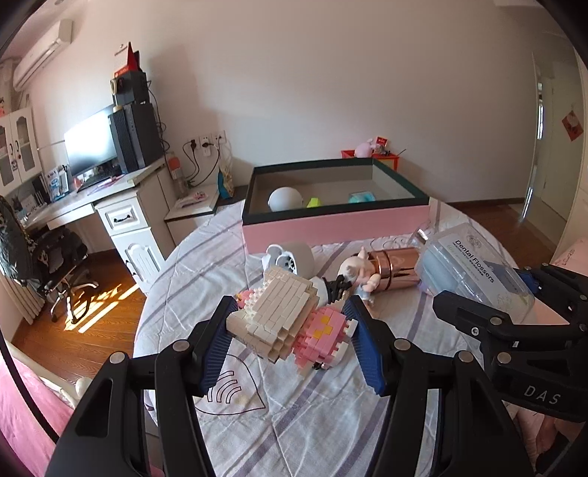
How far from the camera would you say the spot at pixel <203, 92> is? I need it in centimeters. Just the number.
111.9
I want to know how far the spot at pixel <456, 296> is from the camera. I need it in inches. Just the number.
4.2
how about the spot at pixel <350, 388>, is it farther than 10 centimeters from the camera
Yes.
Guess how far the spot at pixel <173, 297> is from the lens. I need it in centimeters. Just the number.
25.2
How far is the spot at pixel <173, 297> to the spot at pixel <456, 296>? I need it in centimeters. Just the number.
28.7
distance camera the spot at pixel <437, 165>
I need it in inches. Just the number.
61.4
